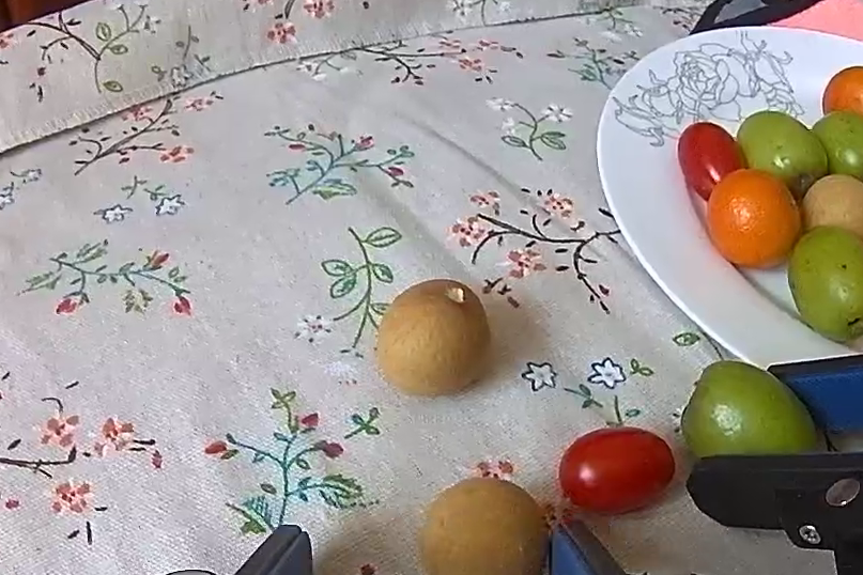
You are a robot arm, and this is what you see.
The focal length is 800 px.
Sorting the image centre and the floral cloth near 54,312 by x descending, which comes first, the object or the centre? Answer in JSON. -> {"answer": "the centre"}
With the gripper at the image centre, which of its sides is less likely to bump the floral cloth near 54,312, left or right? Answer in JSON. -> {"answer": "right"}
